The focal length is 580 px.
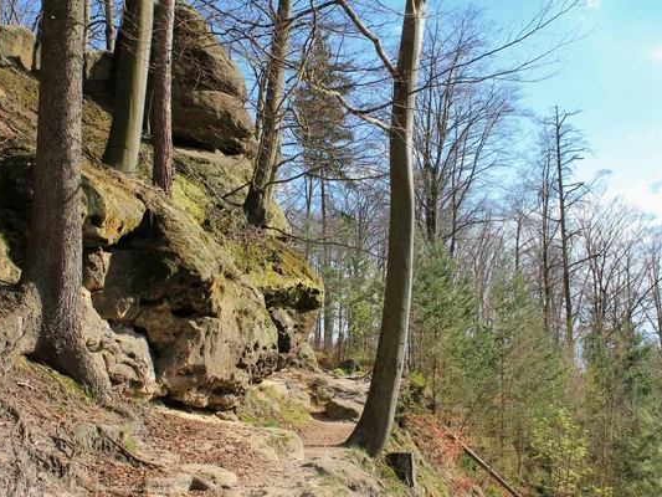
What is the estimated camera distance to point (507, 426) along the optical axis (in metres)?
16.8

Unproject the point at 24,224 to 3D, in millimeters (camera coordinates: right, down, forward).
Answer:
(-3324, -263, 6336)

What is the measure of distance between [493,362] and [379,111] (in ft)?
38.1

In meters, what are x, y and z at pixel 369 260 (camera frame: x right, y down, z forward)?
(1.82, 0.56, 27.35)

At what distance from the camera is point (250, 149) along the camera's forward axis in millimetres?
12933

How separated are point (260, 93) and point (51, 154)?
2.95 meters

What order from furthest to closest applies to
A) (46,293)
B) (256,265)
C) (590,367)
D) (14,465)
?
(590,367), (256,265), (46,293), (14,465)

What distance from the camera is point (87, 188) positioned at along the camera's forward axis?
6374 millimetres

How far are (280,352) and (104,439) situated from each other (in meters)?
5.58

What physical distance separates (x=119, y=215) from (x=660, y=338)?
89.5ft

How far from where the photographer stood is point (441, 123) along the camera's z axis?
24047 mm

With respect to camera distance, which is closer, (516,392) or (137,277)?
(137,277)

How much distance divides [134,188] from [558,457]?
12.7m

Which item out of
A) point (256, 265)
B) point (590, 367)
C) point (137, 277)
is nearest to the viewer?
point (137, 277)

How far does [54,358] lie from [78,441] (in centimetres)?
110

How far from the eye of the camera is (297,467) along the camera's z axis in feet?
21.2

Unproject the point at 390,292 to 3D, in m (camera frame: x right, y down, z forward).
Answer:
(0.84, 0.62, 8.13)

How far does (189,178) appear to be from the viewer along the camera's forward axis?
1081 centimetres

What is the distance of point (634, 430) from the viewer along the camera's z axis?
18.0m

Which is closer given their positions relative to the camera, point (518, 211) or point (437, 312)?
point (437, 312)

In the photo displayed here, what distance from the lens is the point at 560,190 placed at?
2880 cm

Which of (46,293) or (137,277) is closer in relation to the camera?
(46,293)

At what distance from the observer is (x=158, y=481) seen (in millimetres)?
4621
